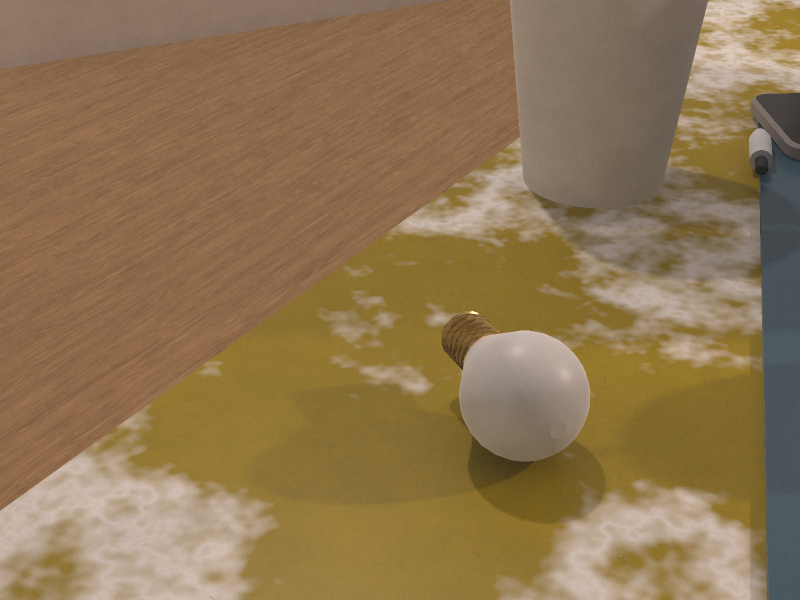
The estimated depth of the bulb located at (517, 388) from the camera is 33.3 centimetres.
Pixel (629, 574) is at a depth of 31.3 centimetres.
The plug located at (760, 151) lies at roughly 52.8 centimetres from the camera.
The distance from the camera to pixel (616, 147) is 48.9 centimetres.
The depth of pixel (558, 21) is 46.4 centimetres.
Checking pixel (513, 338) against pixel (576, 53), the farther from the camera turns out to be pixel (576, 53).
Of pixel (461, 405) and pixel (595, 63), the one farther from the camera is pixel (595, 63).
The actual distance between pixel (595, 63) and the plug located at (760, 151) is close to 10.6 centimetres.
